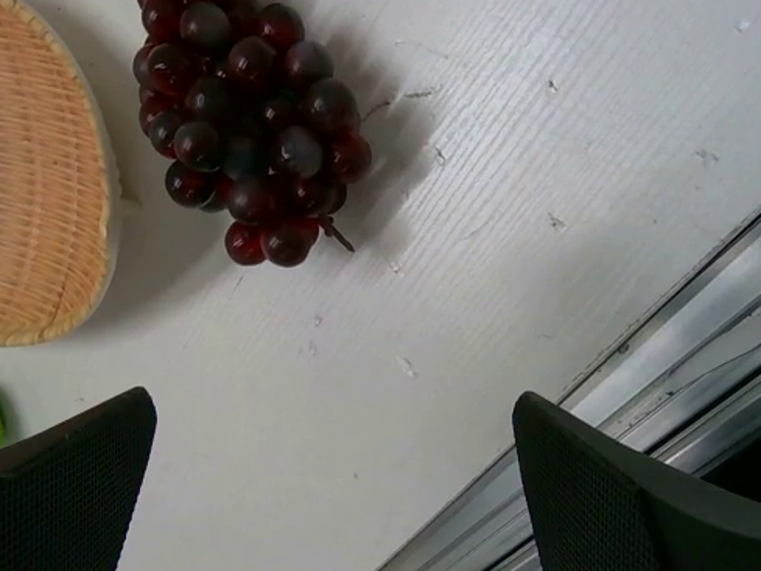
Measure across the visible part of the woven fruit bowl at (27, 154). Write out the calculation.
True size ≈ 18.7 cm
Edges: (20, 2), (37, 341)
Apparent size = √((37 − 20)² + (341 − 2)²) = 339 px
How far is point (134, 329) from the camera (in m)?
0.38
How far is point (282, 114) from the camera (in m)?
0.24
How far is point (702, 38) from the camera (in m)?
0.20
